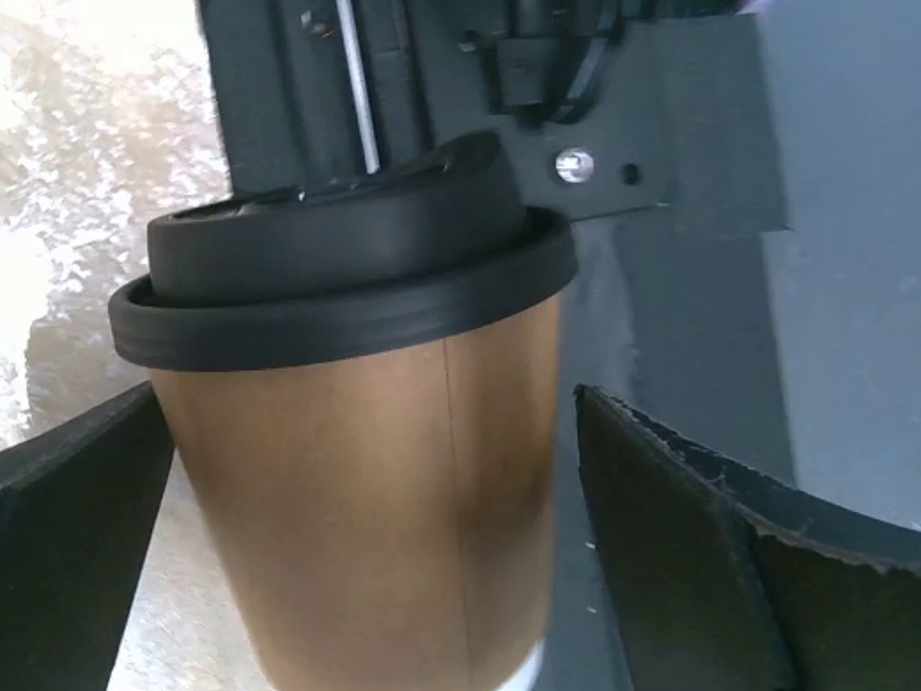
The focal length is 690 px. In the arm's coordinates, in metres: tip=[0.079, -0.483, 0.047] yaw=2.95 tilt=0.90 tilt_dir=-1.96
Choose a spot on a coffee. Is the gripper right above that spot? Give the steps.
Coffee: at (365, 509)
Going straight down, the gripper lands at: (373, 397)
Gap right in the image ≈ -0.009 m
Gap up in the image ≈ -0.012 m
Image right, in the arm's axes = (cos(yaw), sin(yaw)) = (cos(2.95), sin(2.95)) = (-0.982, 0.190)
Image up, in the arm's axes = (-sin(yaw), cos(yaw)) = (-0.190, -0.982)
Move = gap right × image right + gap up × image up = -0.009 × (-0.982, 0.190) + (-0.012) × (-0.190, -0.982) = (0.011, 0.010) m
New position = tip + move = (0.079, -0.483) + (0.011, 0.010) = (0.090, -0.473) m
Length of the move = √(0.011² + 0.010²) = 0.015 m
Lined up (within 0.02 m)? 0.015 < 0.02, so yes
